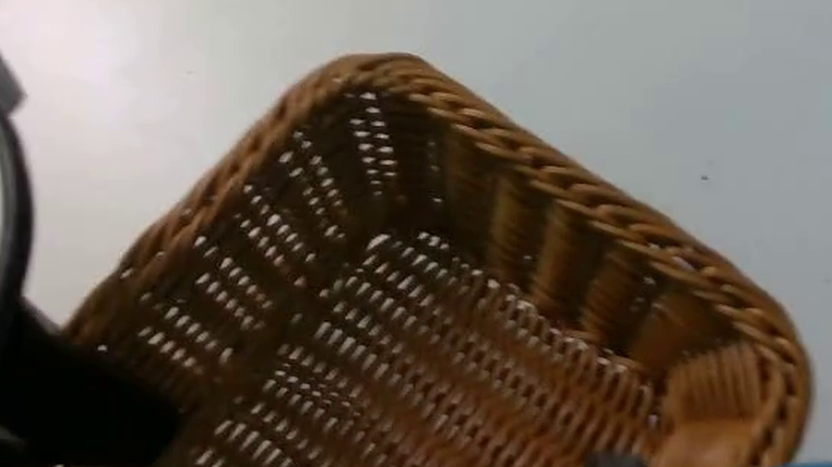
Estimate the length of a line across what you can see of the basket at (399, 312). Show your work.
Actual size ≈ 24.8 cm
Edge pixels: (66, 328), (793, 331)
Size in pixels = √((793 - 66)² + (331 - 328)²) = 727 px
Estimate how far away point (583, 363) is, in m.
0.39
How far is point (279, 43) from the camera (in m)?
0.51
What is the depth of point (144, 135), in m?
0.49
